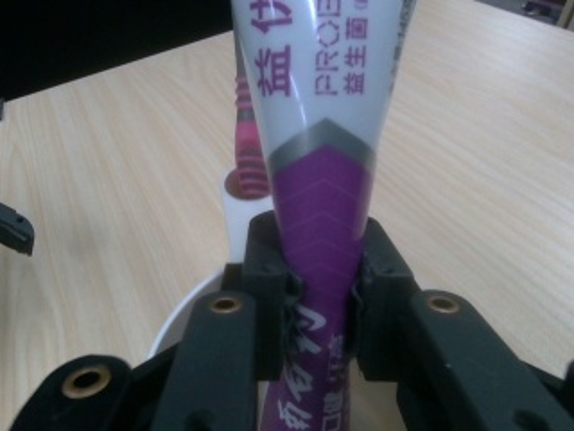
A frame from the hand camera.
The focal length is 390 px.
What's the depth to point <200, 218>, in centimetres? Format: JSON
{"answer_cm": 25.9}

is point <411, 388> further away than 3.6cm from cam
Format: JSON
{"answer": true}

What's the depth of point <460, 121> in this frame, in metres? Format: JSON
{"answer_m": 0.313}

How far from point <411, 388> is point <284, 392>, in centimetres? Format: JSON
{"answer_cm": 3.0}

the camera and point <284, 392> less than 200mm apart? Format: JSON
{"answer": true}

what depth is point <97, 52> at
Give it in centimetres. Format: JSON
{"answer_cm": 46.4}

